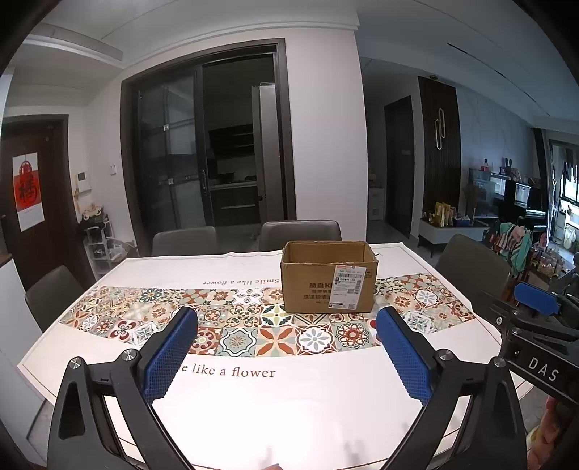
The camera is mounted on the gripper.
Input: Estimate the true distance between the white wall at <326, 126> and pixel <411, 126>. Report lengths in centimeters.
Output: 182
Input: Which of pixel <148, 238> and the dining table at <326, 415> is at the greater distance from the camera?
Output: pixel <148, 238>
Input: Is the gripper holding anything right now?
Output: No, its jaws are open and nothing is held between them.
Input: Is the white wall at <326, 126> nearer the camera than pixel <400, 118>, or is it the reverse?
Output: white wall at <326, 126>
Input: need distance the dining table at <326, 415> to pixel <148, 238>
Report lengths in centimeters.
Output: 224
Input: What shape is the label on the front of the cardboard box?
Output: The label is rectangular.
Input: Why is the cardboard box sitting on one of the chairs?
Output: The cardboard box is actually on the table, not on a chair.
